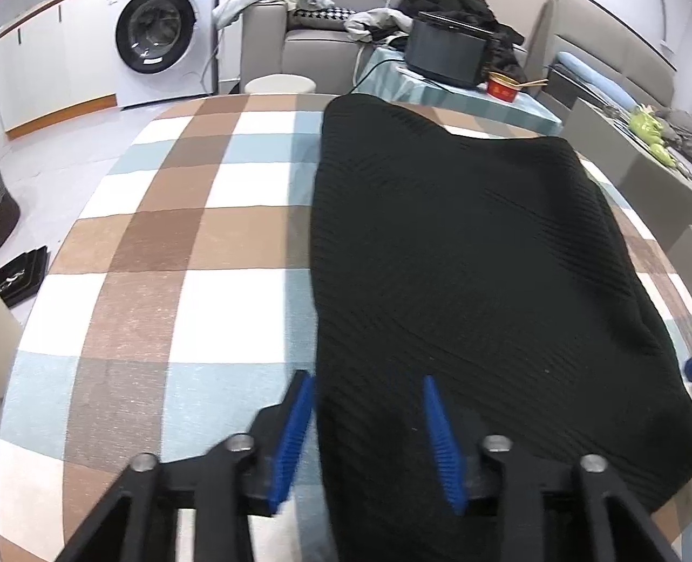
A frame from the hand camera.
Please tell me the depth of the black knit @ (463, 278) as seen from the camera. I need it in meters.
About 0.208m.
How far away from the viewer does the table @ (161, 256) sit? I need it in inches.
About 8.6in.
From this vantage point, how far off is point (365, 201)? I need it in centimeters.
About 23.5cm.
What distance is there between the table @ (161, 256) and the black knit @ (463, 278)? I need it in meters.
About 0.214m.
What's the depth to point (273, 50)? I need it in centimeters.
About 132.7cm.
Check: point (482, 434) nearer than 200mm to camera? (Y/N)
Y.
